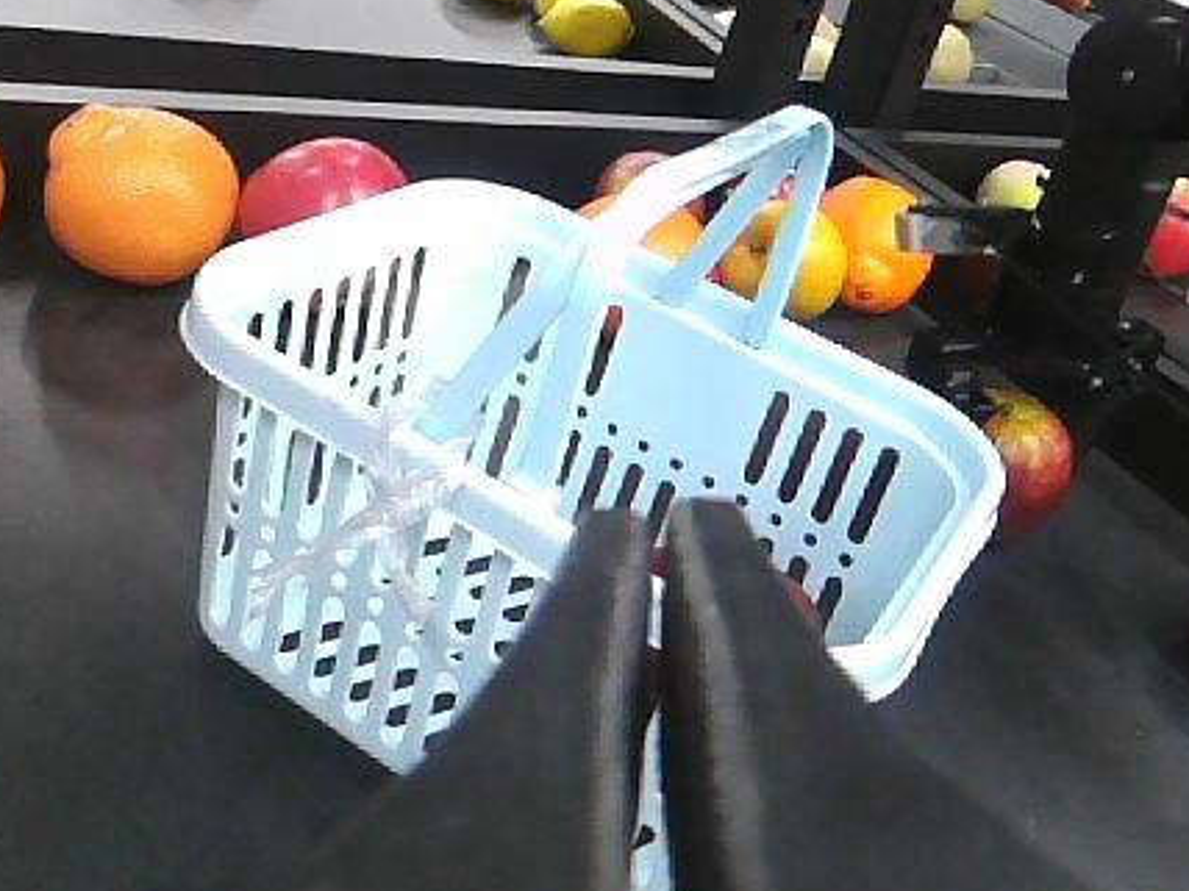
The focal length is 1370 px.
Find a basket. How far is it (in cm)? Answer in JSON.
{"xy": [473, 284], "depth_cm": 59.8}
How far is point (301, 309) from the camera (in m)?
0.512
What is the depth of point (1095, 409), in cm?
71.7
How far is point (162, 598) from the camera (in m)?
0.530
